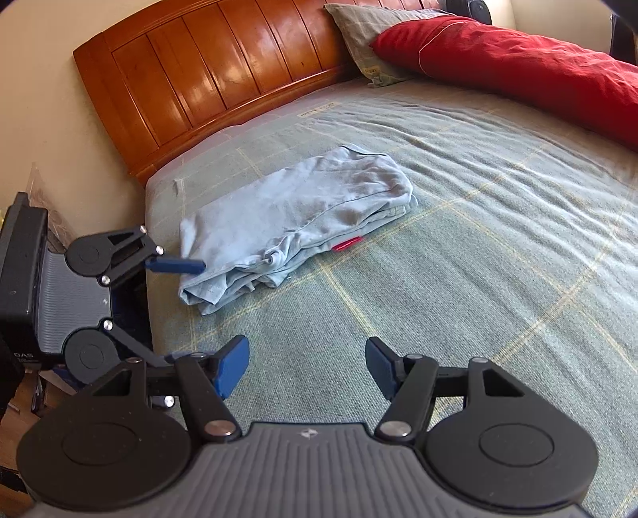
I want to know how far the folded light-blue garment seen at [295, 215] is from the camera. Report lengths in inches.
13.0 in

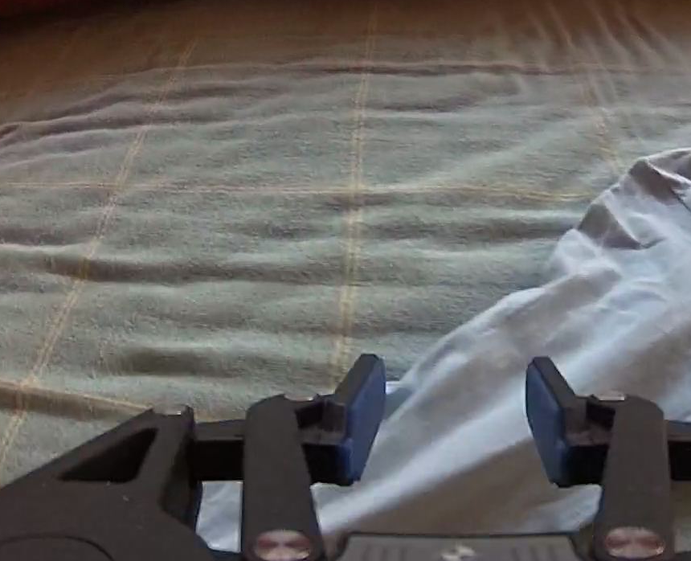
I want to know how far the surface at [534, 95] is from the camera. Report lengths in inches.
15.4 in

